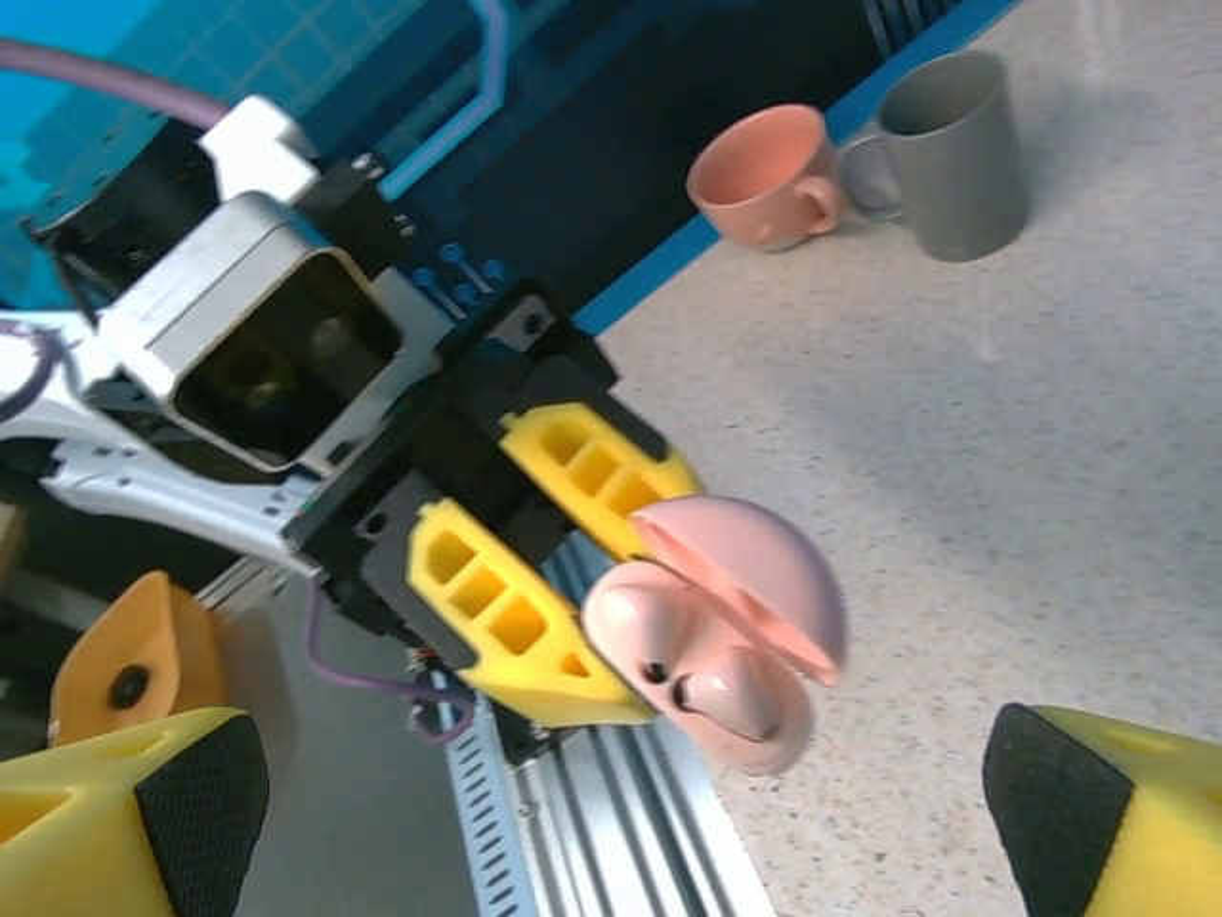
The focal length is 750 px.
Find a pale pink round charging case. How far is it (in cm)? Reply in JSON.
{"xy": [701, 621], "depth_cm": 13.8}
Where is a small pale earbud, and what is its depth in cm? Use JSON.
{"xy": [732, 692], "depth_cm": 12.7}
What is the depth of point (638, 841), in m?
0.44
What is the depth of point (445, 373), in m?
0.19
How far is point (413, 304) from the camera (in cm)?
18.5
